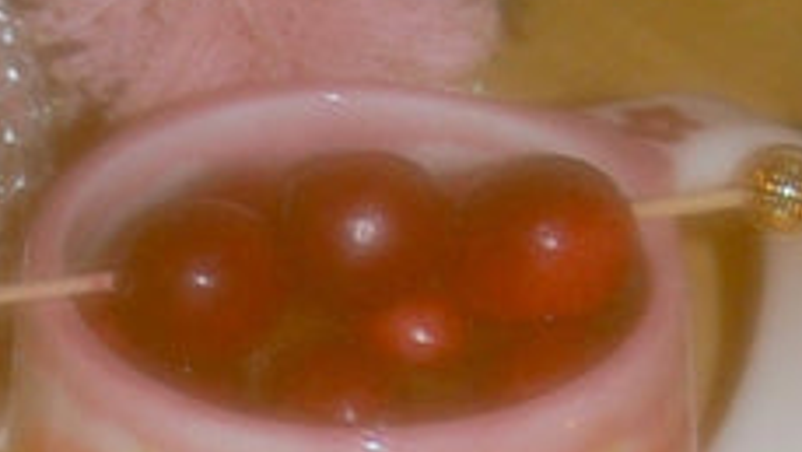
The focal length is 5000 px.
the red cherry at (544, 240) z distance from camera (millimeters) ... 640
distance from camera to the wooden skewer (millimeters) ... 644
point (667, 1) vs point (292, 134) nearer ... point (292, 134)
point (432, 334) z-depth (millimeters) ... 645
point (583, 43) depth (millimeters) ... 896
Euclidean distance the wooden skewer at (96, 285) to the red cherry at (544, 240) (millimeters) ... 58
